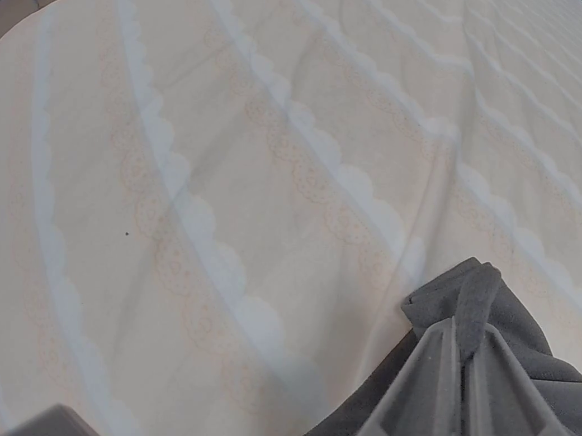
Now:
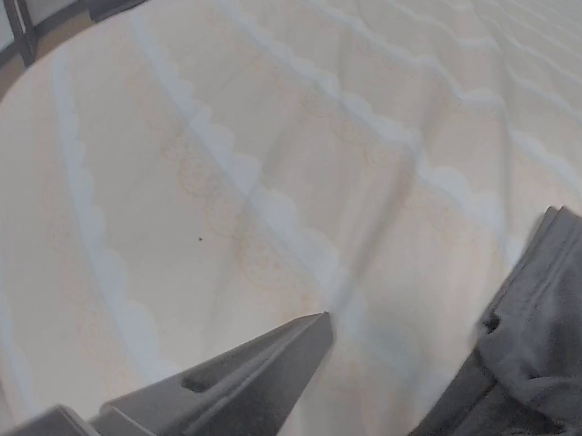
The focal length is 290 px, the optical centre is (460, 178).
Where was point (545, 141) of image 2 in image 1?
[493, 181]
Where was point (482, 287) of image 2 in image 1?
[375, 330]
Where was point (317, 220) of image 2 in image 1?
[230, 235]
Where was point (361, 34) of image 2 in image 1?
[332, 37]
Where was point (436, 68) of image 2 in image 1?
[398, 86]
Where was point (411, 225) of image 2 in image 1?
[318, 255]
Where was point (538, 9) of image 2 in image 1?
[535, 32]
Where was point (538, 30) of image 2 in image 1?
[527, 56]
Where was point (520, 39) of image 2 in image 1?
[503, 64]
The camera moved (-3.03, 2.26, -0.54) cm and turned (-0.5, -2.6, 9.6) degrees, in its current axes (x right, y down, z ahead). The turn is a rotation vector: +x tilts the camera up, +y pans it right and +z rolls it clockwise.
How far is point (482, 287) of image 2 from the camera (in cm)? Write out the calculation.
In image 1: (375, 330)
Lens distortion: too large to triangulate
Depth ≈ 12.5 cm
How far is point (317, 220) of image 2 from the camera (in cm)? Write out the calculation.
In image 1: (230, 235)
Lens distortion: too large to triangulate
Depth ≈ 12.0 cm
